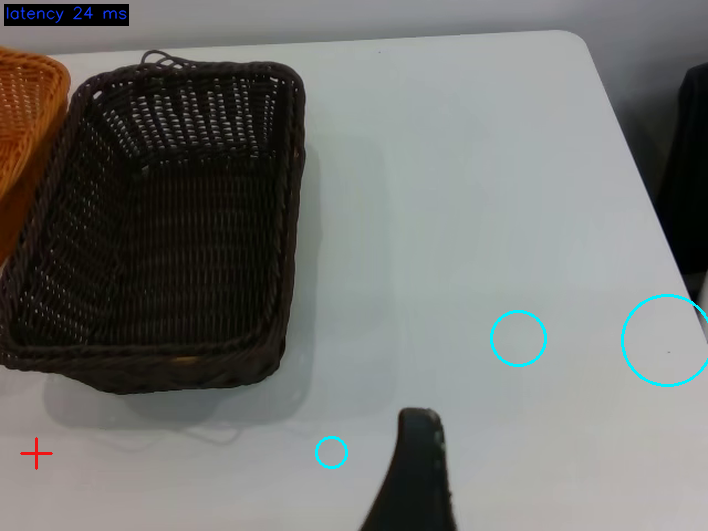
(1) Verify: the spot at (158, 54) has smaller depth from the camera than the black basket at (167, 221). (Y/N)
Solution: N
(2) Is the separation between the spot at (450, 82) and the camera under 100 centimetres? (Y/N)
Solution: Y
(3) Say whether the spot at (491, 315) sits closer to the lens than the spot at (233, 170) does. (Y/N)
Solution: Y
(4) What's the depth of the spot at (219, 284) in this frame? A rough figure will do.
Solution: 53 centimetres
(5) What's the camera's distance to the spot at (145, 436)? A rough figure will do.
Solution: 45 centimetres
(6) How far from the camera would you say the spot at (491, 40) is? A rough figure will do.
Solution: 69 centimetres
